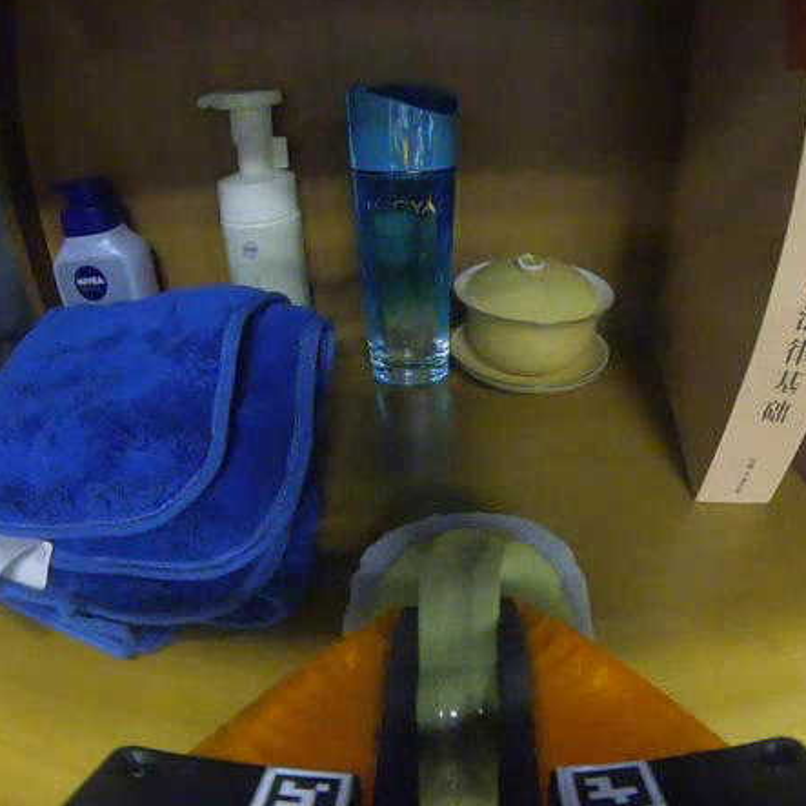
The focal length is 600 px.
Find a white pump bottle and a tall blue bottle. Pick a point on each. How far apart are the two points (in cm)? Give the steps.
White pump bottle: pixel (261, 201), depth ≈ 31.1 cm
Tall blue bottle: pixel (401, 230), depth ≈ 29.5 cm
Difference in the image plane ≈ 8.6 cm
Depth difference = 31.1 − 29.5 = 1.6 cm
Distance = √(difference in the image plane² + depth difference²) = √(8.6² + 1.6²) = 8.7 cm
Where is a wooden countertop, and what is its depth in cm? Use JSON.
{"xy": [777, 612], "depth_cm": 20.5}
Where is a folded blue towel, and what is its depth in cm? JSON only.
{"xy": [133, 464], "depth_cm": 19.2}
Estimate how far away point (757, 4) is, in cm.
17.8
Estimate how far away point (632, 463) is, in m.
0.294
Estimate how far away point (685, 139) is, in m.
0.313
